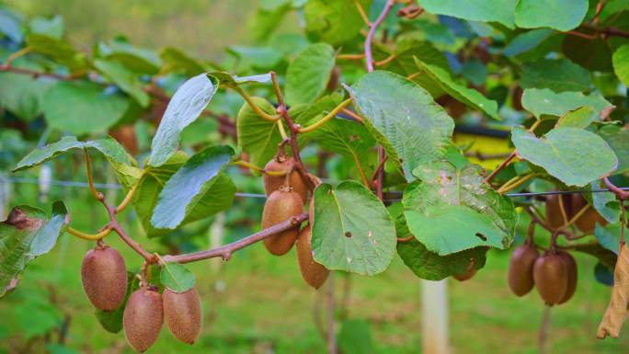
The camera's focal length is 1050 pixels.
Tell me the distance from the camera to the kiwi fruit near (x=104, y=278). Measure in millimeters. 972
From where this photo was taken, how far away is the spot at pixel (x=580, y=170) in millimeters? 969
distance camera the green leaf near (x=74, y=143)
Measure in millimeters. 967
Range to the brown fuzzy kiwi near (x=280, y=214) in millimeters? 1011
What's the z-distance of the vine stem near (x=237, y=244) from the camera in millimeters? 982
Give me the direct distance from the brown fuzzy kiwi near (x=280, y=214) to the vine stem near (x=237, y=244). Measure in millimeters. 55
I'd like the distance from the camera to the cluster of kiwi fruit near (x=286, y=209). Measure in millimeters. 1012
Checking: how far is the spot at pixel (x=198, y=162) from my camera right now in millimeters? 999
